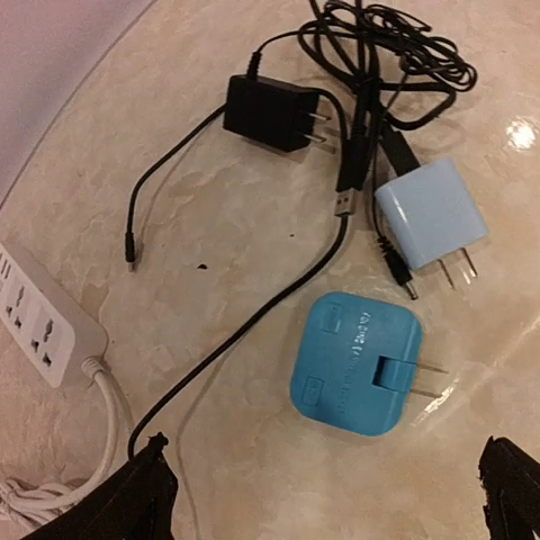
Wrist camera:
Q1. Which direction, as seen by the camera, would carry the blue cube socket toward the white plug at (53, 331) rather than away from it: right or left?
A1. left

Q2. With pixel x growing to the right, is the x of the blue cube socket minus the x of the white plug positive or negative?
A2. positive

